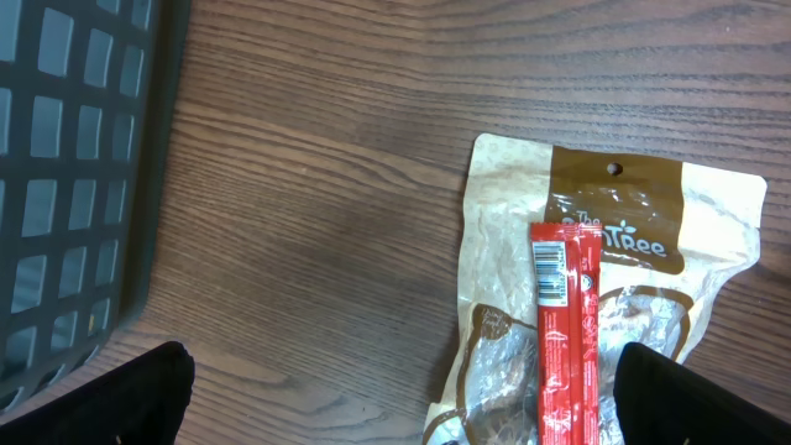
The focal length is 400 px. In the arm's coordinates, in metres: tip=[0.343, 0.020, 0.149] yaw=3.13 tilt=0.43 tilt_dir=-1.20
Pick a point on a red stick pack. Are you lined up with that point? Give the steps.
Red stick pack: at (566, 242)
Going straight down, the gripper lands at: (437, 263)
Error right in the picture ≈ 0.068 m
Error up in the picture ≈ 0.019 m
Picture right, in the arm's axes = (cos(yaw), sin(yaw)) = (cos(3.13), sin(3.13)) = (-1.000, 0.012)
Picture up, in the arm's axes = (-sin(yaw), cos(yaw)) = (-0.012, -1.000)
Move = error right × picture right + error up × picture up = 0.068 × (-1.000, 0.012) + 0.019 × (-0.012, -1.000) = (-0.068, -0.018) m
Target = tip + move = (0.343, 0.020) + (-0.068, -0.018) = (0.275, 0.002) m
Length of the move = √((-0.068)² + (-0.018)²) = 0.070 m
Lined up (within 0.02 m)? 0.070 ≥ 0.02, so no
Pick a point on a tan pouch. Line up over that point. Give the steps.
Tan pouch: at (676, 209)
Going straight down, the gripper lands at: (437, 263)
Error right in the picture ≈ 0.128 m
Error up in the picture ≈ 0.036 m
Picture right, in the arm's axes = (cos(yaw), sin(yaw)) = (cos(3.13), sin(3.13)) = (-1.000, 0.012)
Picture up, in the arm's axes = (-sin(yaw), cos(yaw)) = (-0.012, -1.000)
Move = error right × picture right + error up × picture up = 0.128 × (-1.000, 0.012) + 0.036 × (-0.012, -1.000) = (-0.128, -0.034) m
Target = tip + move = (0.343, 0.020) + (-0.128, -0.034) = (0.215, -0.014) m
Length of the move = √((-0.128)² + (-0.034)²) = 0.132 m
Already lined up (within 0.02 m)? 0.132 ≥ 0.02, so no
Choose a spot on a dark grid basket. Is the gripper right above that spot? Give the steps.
Dark grid basket: at (89, 50)
Going straight down, the gripper lands at: (437, 263)
Error right in the picture ≈ -0.157 m
Error up in the picture ≈ 0.108 m
Picture right, in the arm's axes = (cos(yaw), sin(yaw)) = (cos(3.13), sin(3.13)) = (-1.000, 0.012)
Picture up, in the arm's axes = (-sin(yaw), cos(yaw)) = (-0.012, -1.000)
Move = error right × picture right + error up × picture up = -0.157 × (-1.000, 0.012) + 0.108 × (-0.012, -1.000) = (0.156, -0.110) m
Target = tip + move = (0.343, 0.020) + (0.156, -0.110) = (0.499, -0.090) m
Length of the move = √(0.156² + (-0.110)²) = 0.191 m
Lined up (within 0.02 m)? 0.191 ≥ 0.02, so no
